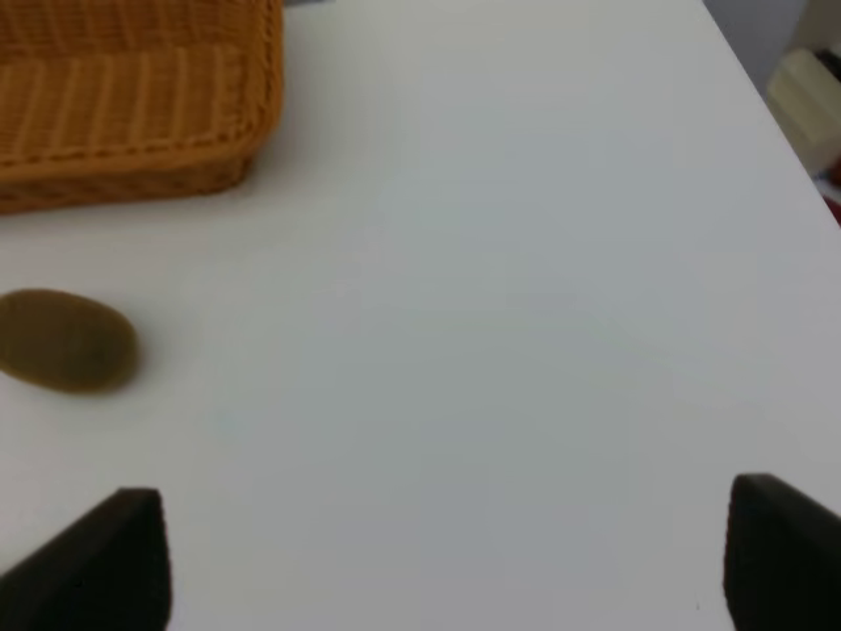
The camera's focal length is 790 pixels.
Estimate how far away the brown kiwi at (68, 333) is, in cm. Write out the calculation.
Physical size: about 4.8 cm
Edges: (68, 293), (68, 391)
Size in the image = 391 - 293 = 98 px
Depth = focal length * physical size / size in the image = 790 * 4.8 / 98 = 38.7 cm
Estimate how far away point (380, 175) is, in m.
0.494
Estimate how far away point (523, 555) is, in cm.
36.4
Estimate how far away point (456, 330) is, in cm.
42.9
